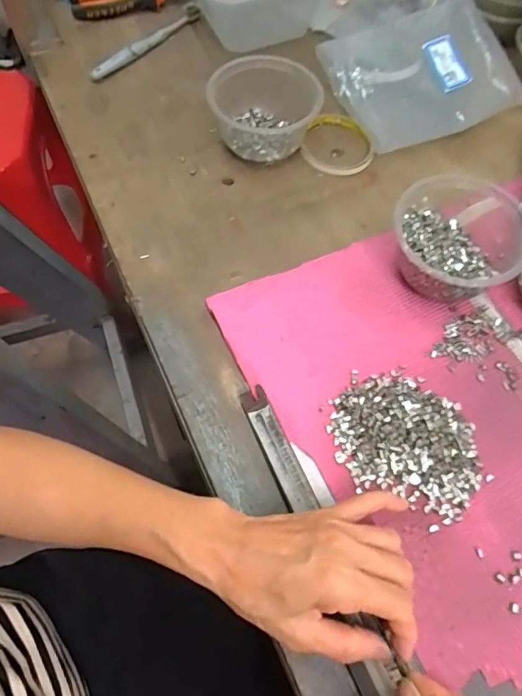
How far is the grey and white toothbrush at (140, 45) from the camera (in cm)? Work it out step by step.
Edge pixels: (91, 80), (198, 7)
Real span across the view ~ 16.1 cm
Span in pixels = sqrt((198 - 91)**2 + (80 - 7)**2) = 130 px
Focal length ~ 500 px
Distance = focal length * real span / span in pixels = 500 * 16.1 / 130 = 61.9 cm
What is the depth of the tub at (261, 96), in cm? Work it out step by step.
Edge pixels: (206, 98), (324, 98)
Real span across the view ~ 12.7 cm
Span in pixels = 324 - 206 = 118 px
Distance = focal length * real span / span in pixels = 500 * 12.7 / 118 = 53.8 cm
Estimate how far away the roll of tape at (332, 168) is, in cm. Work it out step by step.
Edge pixels: (300, 149), (373, 150)
Real span across the view ~ 8.1 cm
Span in pixels = sqrt((373 - 300)**2 + (150 - 149)**2) = 73 px
Distance = focal length * real span / span in pixels = 500 * 8.1 / 73 = 55.5 cm
